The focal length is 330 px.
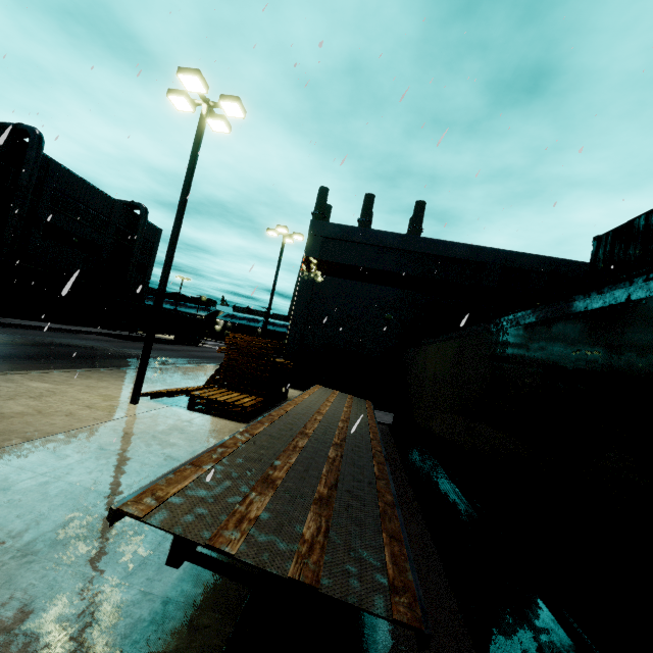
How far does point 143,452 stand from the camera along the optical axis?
659cm

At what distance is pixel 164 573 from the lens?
3574mm

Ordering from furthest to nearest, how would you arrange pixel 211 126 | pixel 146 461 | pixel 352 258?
pixel 352 258, pixel 211 126, pixel 146 461

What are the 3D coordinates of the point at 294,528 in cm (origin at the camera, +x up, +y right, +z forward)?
(-157, -25, 254)

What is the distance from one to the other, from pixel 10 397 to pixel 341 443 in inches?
343

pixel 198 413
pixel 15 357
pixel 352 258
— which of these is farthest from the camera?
pixel 352 258

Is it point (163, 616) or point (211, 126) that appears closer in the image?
point (163, 616)

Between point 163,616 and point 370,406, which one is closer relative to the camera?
point 163,616

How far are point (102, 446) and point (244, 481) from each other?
5128 millimetres

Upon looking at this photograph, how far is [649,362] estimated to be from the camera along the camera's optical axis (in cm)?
230

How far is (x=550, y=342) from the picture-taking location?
3.56 metres

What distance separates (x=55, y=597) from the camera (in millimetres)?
3033

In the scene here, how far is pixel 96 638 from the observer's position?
274cm

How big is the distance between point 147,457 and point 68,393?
17.1 feet

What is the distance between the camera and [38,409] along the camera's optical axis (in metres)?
7.76

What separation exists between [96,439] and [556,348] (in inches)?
323

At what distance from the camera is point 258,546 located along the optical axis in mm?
2201

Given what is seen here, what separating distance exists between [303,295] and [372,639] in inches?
718

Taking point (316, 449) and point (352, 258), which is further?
point (352, 258)

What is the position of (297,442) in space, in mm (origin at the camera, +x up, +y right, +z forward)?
(-1640, -412, 4625)

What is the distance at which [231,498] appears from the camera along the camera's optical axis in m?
2.69

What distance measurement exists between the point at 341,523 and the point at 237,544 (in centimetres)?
102

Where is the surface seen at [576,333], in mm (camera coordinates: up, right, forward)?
(-64, 2415, 3148)
